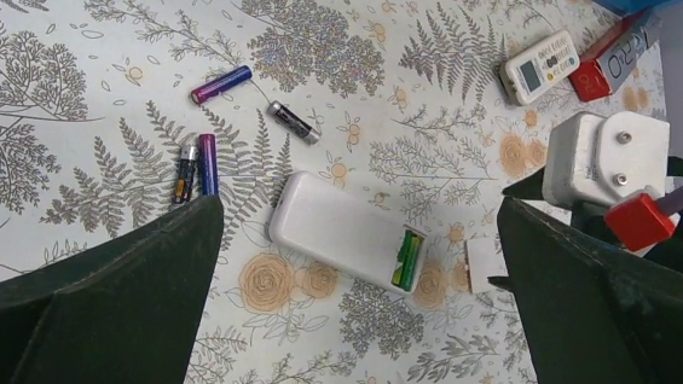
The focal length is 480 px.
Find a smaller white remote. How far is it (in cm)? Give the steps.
Pixel: (537, 69)
Edge pixels: (528, 48), (553, 86)
Apparent span = √((553 − 528)² + (86 − 48)²) = 45 px
Actual span ≈ 5.0 cm
Distance from the camera = focal length × actual span / apparent span = 480 × 5.0 / 45 = 53.3 cm
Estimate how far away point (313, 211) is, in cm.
33.0
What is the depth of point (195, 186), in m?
0.301
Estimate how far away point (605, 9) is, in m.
0.649
